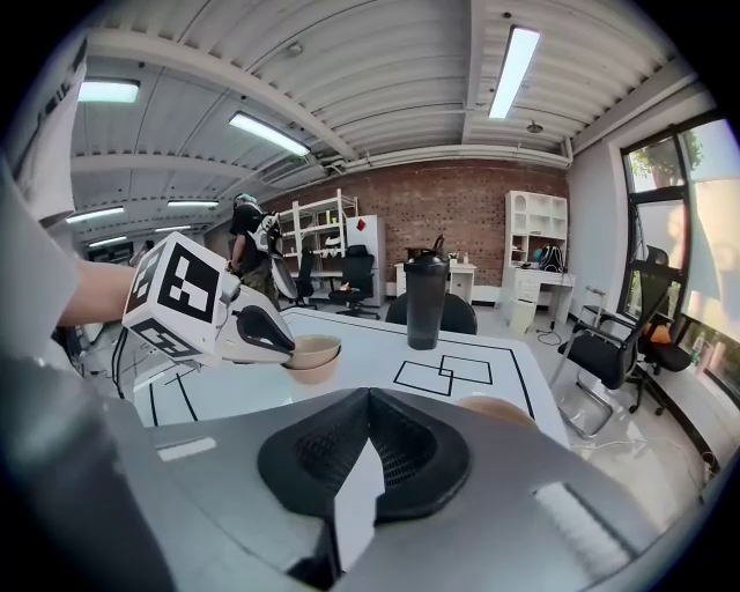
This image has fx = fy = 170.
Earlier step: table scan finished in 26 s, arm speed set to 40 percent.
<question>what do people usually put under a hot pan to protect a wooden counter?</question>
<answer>A trivet</answer>
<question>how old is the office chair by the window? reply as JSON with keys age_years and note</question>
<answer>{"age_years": null, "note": "can't tell the chair's age from a photo"}</answer>
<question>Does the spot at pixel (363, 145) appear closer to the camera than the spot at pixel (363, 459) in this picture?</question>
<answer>Nope.</answer>
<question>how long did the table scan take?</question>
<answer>26 s</answer>
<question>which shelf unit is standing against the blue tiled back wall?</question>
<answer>The back wall is red-brown brick, not blue tile, and white shelving stands by it.</answer>
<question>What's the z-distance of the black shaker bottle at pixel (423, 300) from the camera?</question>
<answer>34 cm.</answer>
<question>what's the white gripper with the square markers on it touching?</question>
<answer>It's touching the stacked bowls on the table.</answer>
